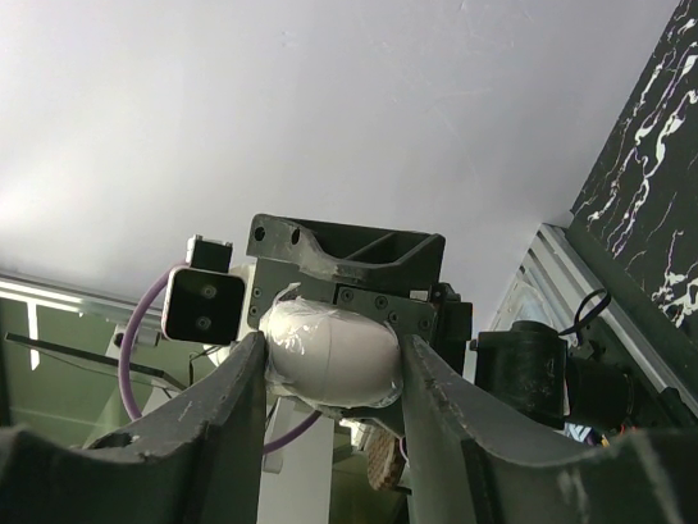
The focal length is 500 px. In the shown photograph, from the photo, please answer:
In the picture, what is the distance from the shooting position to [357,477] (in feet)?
9.117

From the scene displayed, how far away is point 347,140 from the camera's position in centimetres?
67.0

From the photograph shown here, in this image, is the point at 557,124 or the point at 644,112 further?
the point at 557,124

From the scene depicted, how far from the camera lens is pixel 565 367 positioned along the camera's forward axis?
0.439 meters

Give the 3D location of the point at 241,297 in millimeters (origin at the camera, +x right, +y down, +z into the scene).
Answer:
(-62, 21, 287)

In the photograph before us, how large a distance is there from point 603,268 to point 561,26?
0.945 ft

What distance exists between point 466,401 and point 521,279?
697 mm

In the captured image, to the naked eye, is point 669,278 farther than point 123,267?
No

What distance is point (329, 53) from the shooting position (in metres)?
0.616

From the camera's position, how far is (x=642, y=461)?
0.105 feet

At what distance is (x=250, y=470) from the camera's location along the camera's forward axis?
0.091 metres

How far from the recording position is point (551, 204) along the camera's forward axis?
70.9 cm

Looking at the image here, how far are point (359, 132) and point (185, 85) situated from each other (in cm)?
22.8

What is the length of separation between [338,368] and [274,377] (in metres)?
0.017

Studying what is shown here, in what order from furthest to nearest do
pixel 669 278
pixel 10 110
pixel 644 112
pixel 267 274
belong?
1. pixel 10 110
2. pixel 644 112
3. pixel 669 278
4. pixel 267 274

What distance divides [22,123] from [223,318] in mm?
563

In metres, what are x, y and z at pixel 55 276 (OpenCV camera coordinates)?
(-0.464, 0.022, 0.781)

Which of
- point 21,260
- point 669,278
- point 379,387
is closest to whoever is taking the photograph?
point 379,387

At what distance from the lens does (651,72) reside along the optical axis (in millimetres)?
560

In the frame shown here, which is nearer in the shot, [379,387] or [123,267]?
[379,387]

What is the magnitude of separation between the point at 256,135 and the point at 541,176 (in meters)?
0.388

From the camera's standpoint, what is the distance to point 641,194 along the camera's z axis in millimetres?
528

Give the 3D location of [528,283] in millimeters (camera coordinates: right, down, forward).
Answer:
(259, 32, 726)
